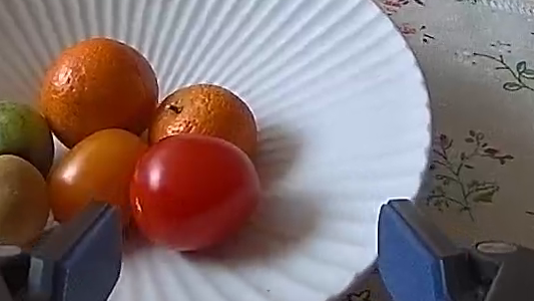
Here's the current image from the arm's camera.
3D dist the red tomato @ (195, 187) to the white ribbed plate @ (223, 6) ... 4.3 inches
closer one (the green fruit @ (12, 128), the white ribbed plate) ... the green fruit
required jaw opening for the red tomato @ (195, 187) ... 1.4 inches
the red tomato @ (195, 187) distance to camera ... 8.0 inches
